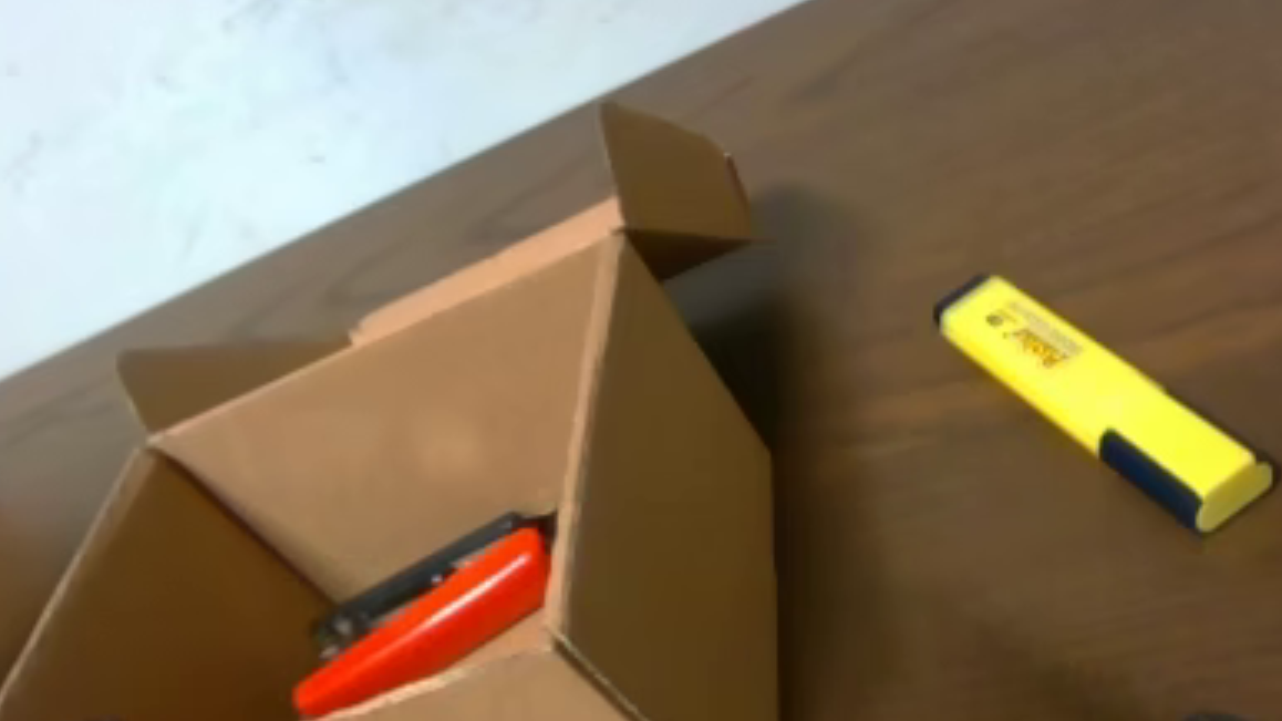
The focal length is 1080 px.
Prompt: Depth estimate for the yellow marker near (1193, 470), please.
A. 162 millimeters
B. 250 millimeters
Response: B. 250 millimeters

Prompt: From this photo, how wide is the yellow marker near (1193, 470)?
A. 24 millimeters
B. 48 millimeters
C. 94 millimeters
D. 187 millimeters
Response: A. 24 millimeters

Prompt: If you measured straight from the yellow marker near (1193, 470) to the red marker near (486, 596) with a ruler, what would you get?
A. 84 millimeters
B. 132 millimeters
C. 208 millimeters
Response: C. 208 millimeters

